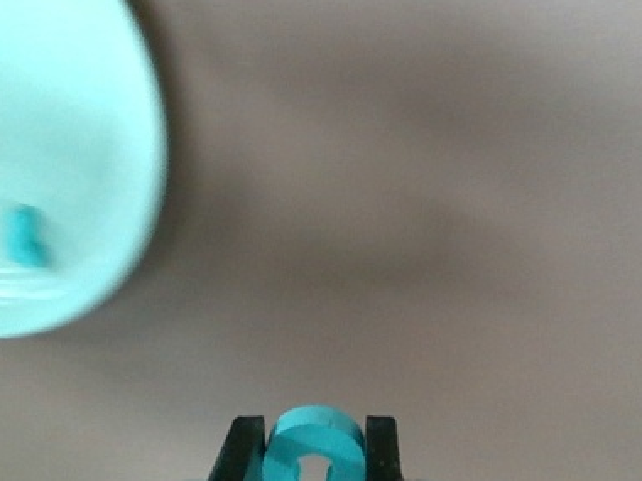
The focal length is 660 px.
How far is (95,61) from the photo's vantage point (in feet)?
0.808

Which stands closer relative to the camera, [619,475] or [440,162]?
[440,162]

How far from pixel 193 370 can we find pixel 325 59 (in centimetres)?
15.8

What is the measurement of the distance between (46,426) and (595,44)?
310 mm

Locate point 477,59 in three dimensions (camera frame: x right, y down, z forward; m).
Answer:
(0.055, -0.064, 0.226)

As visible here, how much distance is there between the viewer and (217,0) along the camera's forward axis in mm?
233

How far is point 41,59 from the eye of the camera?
0.251 meters

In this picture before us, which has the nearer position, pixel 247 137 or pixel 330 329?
pixel 247 137

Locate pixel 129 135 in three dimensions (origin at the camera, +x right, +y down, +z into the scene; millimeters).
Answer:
(-73, -40, 252)

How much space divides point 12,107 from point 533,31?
0.661ft

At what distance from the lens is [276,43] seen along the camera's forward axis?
236mm

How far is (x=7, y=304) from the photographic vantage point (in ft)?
0.946

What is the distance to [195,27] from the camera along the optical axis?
239mm

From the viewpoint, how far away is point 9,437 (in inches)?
13.82

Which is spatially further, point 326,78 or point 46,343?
point 46,343

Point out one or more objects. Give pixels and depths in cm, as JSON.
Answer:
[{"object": "pale mint-green plate", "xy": [119, 81], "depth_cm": 24.6}]

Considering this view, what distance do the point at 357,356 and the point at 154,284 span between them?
0.094 meters

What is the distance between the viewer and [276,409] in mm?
311
